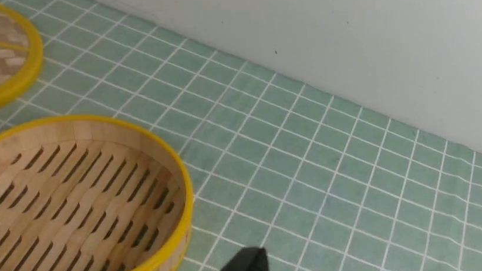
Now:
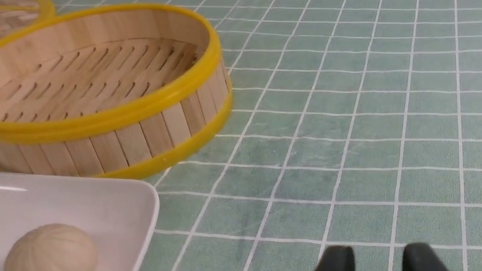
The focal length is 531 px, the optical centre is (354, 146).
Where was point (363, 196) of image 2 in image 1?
out of view
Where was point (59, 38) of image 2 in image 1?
[44, 133]
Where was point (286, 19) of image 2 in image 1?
[260, 138]
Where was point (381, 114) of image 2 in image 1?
out of view
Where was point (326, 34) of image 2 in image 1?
[289, 174]
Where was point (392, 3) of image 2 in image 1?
[356, 148]
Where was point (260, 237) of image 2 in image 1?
out of view
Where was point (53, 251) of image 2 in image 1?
out of view
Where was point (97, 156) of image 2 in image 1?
out of view
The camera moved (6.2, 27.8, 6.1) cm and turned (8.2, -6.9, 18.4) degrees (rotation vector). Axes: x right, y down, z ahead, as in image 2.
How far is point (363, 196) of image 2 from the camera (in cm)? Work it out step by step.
Same point in image 1: out of view, so can't triangulate
Depth ≈ 40.4 cm
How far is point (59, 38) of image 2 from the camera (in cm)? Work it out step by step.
Same point in image 1: (44, 133)
Lens distortion: small
Corrected for the turn = (44, 133) rotated by (-8.2, 6.9, -18.4) degrees = (142, 292)
Parallax in y = 292 − 38 = 254 px
Pixels from centre = 292 − 146 = 146 px
Depth = (focal length × move down − pixels from centre × move ahead) / parallax = (531 × 27.8 − 146 × 6.1) / 254 = (14761.8 − 890.6) / 254 = 13871.2 / 254 = 54.6 cm
